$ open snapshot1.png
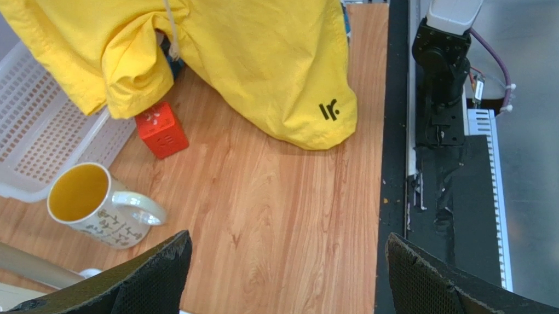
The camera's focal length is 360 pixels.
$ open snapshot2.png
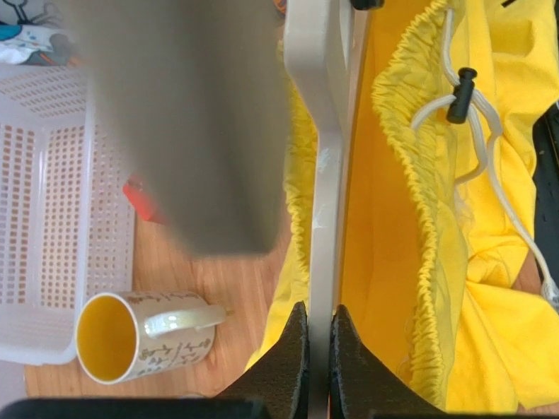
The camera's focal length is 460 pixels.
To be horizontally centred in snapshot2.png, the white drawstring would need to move left.
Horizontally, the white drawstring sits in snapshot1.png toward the left.
